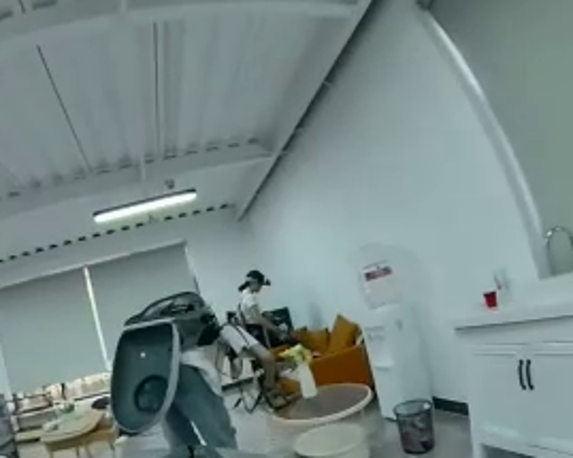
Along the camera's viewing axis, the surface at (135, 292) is 4.08 meters out.
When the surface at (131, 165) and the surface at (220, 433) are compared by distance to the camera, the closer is the surface at (220, 433).
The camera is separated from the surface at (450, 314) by 2.12 meters.
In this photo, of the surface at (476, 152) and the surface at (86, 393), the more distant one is the surface at (86, 393).
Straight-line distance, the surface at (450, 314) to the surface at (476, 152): 1.02 meters.
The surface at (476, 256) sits 1.91 meters from the camera.
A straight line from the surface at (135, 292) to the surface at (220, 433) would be 3.42 meters long.
